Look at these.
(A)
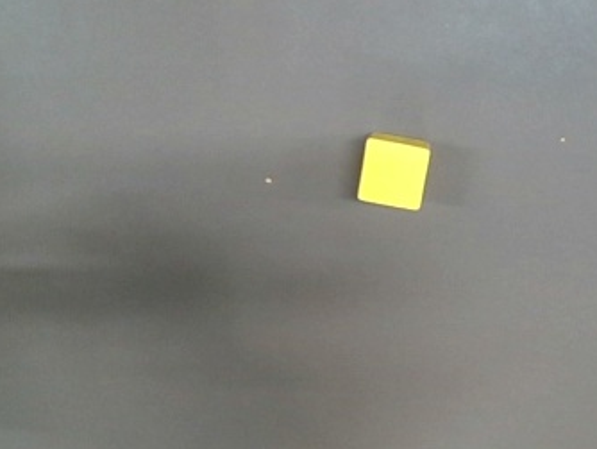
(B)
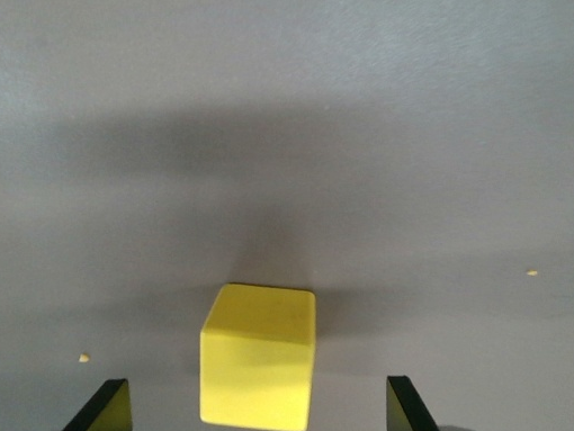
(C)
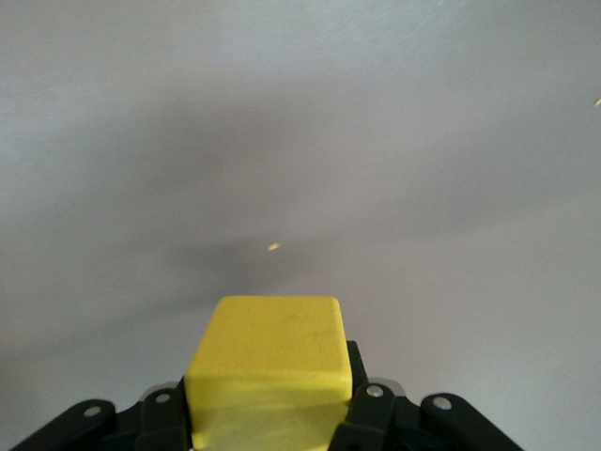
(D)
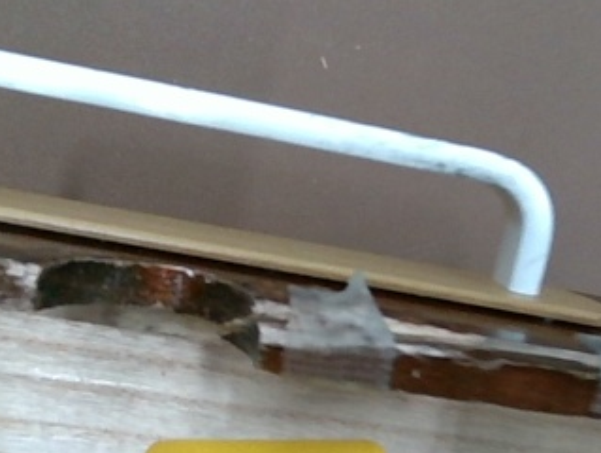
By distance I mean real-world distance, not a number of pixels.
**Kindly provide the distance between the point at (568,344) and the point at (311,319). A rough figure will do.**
2 inches

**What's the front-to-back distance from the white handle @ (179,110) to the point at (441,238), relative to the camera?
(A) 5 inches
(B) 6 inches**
(B)

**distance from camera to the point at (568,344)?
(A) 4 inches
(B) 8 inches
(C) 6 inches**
(C)

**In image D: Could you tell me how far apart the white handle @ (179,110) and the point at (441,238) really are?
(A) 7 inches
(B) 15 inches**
(A)

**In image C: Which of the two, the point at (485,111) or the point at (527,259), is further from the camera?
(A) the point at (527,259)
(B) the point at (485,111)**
(A)

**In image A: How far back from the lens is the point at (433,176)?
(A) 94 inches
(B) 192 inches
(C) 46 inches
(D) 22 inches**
(D)

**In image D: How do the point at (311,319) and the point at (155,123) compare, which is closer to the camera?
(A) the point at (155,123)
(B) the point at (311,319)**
(B)

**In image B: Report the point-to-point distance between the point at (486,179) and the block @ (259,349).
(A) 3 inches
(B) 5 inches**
(B)

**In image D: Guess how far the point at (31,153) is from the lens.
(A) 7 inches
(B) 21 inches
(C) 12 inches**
(C)

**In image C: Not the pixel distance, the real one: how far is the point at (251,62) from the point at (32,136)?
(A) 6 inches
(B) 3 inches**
(A)

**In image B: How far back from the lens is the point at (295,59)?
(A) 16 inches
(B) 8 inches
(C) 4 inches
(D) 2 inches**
(B)

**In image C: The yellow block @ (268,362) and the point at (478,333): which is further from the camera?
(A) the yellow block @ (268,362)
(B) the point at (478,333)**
(B)

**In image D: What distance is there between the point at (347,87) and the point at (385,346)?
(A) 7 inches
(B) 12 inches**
(A)

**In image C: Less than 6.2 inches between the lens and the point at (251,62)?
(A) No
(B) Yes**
(A)

